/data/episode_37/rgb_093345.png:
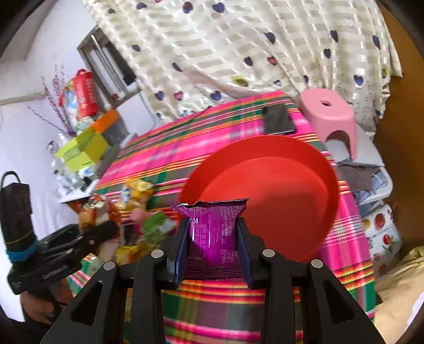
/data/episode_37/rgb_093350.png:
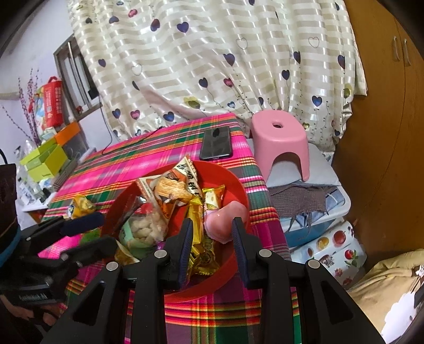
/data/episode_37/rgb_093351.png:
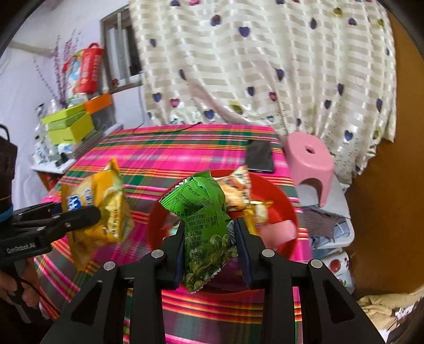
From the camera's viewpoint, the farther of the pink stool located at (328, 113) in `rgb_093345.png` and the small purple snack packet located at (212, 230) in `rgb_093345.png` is the pink stool.
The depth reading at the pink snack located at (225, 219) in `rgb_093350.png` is 16.7 cm.
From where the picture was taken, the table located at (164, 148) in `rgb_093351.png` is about 50.2 cm away.
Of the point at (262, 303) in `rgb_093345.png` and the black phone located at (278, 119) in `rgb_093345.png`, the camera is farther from the black phone located at (278, 119) in `rgb_093345.png`.
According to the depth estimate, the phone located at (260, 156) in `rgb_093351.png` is 41.4 cm from the camera.
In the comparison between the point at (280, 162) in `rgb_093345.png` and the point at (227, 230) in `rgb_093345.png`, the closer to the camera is the point at (227, 230) in `rgb_093345.png`.
